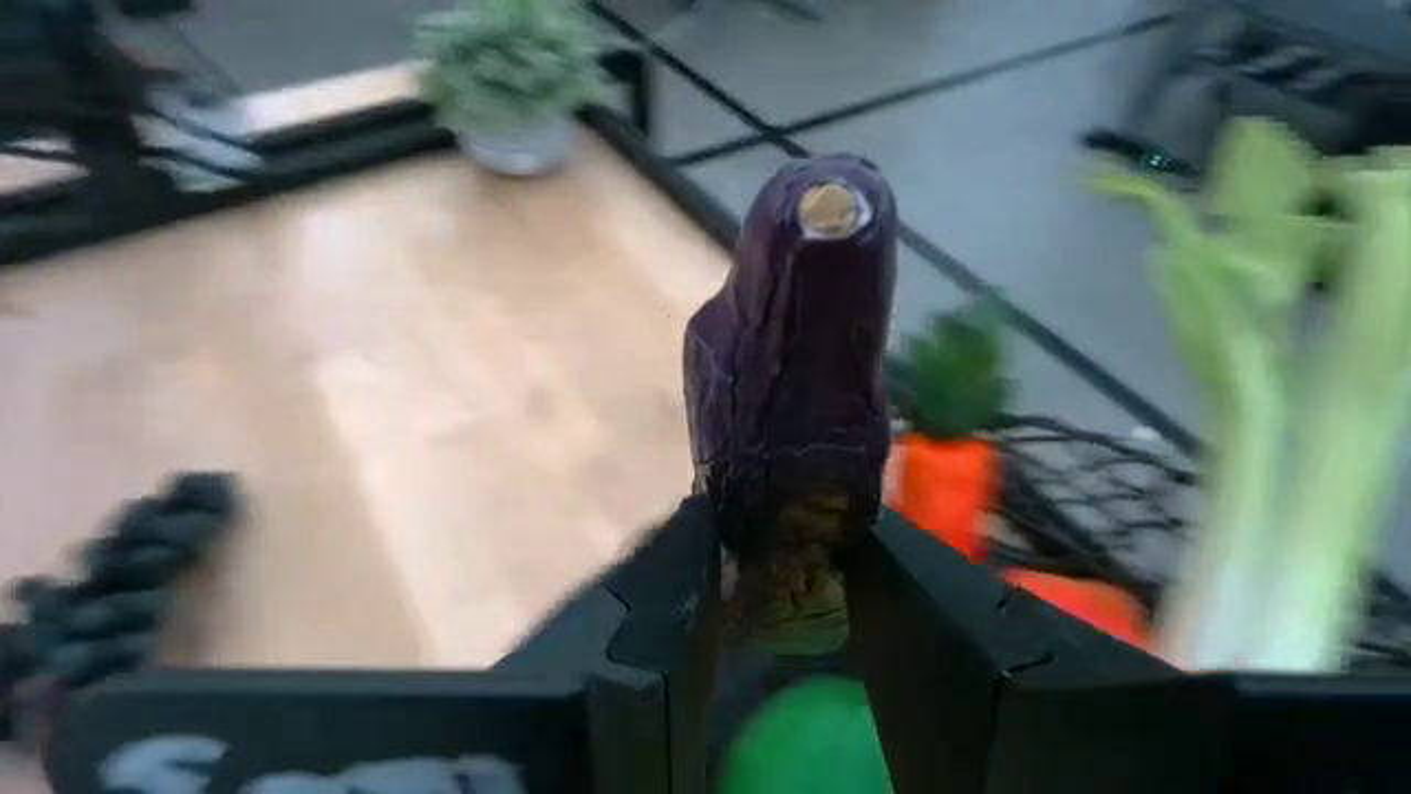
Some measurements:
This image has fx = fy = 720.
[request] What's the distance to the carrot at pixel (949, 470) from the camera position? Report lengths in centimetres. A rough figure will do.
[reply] Its depth is about 29cm.
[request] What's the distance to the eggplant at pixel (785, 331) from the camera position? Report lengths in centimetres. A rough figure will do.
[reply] Its depth is about 8cm.
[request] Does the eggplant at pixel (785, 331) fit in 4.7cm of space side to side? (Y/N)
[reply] Y
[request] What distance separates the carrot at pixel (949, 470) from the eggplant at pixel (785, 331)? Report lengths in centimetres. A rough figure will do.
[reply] Estimated: 23cm.
